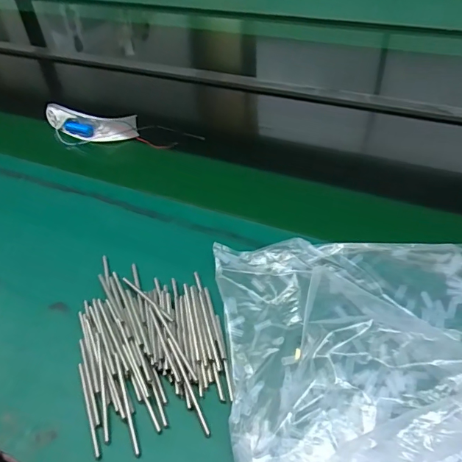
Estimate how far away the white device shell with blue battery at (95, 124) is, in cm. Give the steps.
Opposite edges: (46, 118), (138, 132)
True size ~ 18.0 cm
Apparent size = sqrt((138 - 46)**2 + (132 - 118)**2) = 93 px
Focal length ~ 430 px
Distance from the camera = focal length * true size / apparent size = 430 * 18.0 / 93 = 83.2 cm
